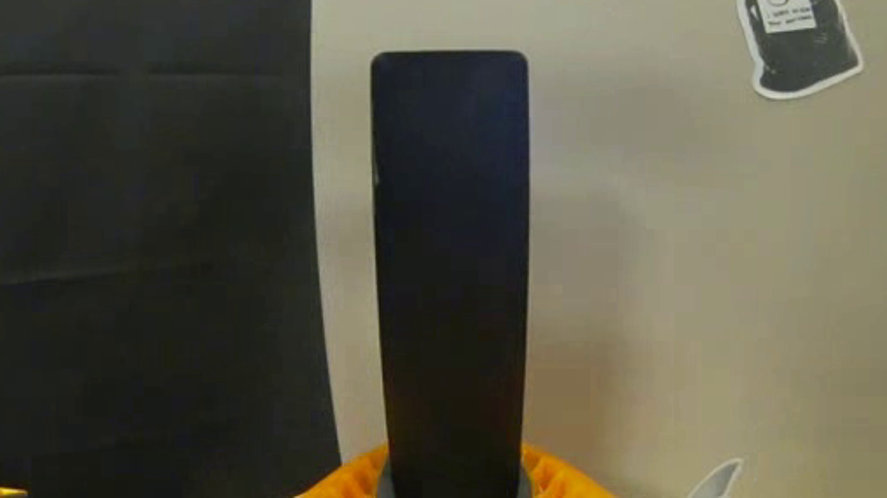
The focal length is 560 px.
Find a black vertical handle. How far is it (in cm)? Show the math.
Location: (446, 93)
Edges: (379, 307), (526, 307)
Span in the image = 526 − 379 = 147 px
True span ≈ 3.1 cm
Distance from the camera = focal length × true span / span in the image = 560 × 3.1 / 147 = 11.8 cm
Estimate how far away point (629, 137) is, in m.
0.142
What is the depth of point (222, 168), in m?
0.835
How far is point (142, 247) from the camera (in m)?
0.751
